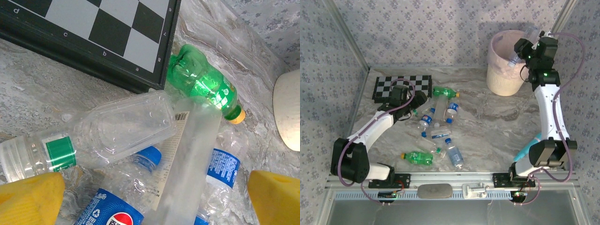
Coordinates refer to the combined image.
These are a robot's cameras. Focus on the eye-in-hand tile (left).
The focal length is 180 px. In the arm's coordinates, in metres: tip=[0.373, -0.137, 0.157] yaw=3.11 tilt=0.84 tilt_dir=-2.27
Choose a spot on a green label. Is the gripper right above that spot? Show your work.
Green label: pixel (61, 153)
Spot straight below the gripper: (97, 166)
Offset right in the image ≈ -0.031 m
Offset up in the image ≈ 0.012 m
Image right, in the arm's axes = (cos(yaw), sin(yaw)) = (cos(3.11), sin(3.11)) = (-1.000, 0.032)
Image up, in the arm's axes = (-sin(yaw), cos(yaw)) = (-0.032, -1.000)
Move = offset right × image right + offset up × image up = -0.031 × (-1.000, 0.032) + 0.012 × (-0.032, -1.000) = (0.031, -0.013) m
Goal = tip + move = (0.373, -0.137) + (0.031, -0.013) = (0.404, -0.150) m
Length of the move = √(0.031² + (-0.013)²) = 0.034 m
Lined up (within 0.02 m)? 0.034 ≥ 0.02, so no
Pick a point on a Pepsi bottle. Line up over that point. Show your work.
Pepsi bottle: pixel (110, 211)
Spot straight below the gripper: (97, 166)
Offset right in the image ≈ 0.012 m
Offset up in the image ≈ -0.040 m
Image right, in the arm's axes = (cos(yaw), sin(yaw)) = (cos(3.11), sin(3.11)) = (-1.000, 0.032)
Image up, in the arm's axes = (-sin(yaw), cos(yaw)) = (-0.032, -1.000)
Move = offset right × image right + offset up × image up = 0.012 × (-1.000, 0.032) + (-0.040) × (-0.032, -1.000) = (-0.011, 0.040) m
Goal = tip + move = (0.373, -0.137) + (-0.011, 0.040) = (0.362, -0.097) m
Length of the move = √((-0.011)² + 0.040²) = 0.041 m
Lined up to begin with (within 0.02 m)? 0.041 ≥ 0.02, so no
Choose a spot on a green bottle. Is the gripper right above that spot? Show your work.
Green bottle: pixel (206, 87)
Spot straight below the gripper: (97, 166)
Offset right in the image ≈ 0.144 m
Offset up in the image ≈ 0.098 m
Image right, in the arm's axes = (cos(yaw), sin(yaw)) = (cos(3.11), sin(3.11)) = (-1.000, 0.032)
Image up, in the arm's axes = (-sin(yaw), cos(yaw)) = (-0.032, -1.000)
Move = offset right × image right + offset up × image up = 0.144 × (-1.000, 0.032) + 0.098 × (-0.032, -1.000) = (-0.147, -0.093) m
Goal = tip + move = (0.373, -0.137) + (-0.147, -0.093) = (0.226, -0.230) m
Length of the move = √((-0.147)² + (-0.093)²) = 0.174 m
Lined up (within 0.02 m)? 0.174 ≥ 0.02, so no
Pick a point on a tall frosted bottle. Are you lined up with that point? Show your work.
Tall frosted bottle: pixel (194, 154)
Spot straight below the gripper: (97, 166)
Offset right in the image ≈ 0.117 m
Offset up in the image ≈ 0.007 m
Image right, in the arm's axes = (cos(yaw), sin(yaw)) = (cos(3.11), sin(3.11)) = (-1.000, 0.032)
Image up, in the arm's axes = (-sin(yaw), cos(yaw)) = (-0.032, -1.000)
Move = offset right × image right + offset up × image up = 0.117 × (-1.000, 0.032) + 0.007 × (-0.032, -1.000) = (-0.117, -0.003) m
Goal = tip + move = (0.373, -0.137) + (-0.117, -0.003) = (0.256, -0.140) m
Length of the move = √((-0.117)² + (-0.003)²) = 0.117 m
Lined up (within 0.02 m)? 0.117 ≥ 0.02, so no
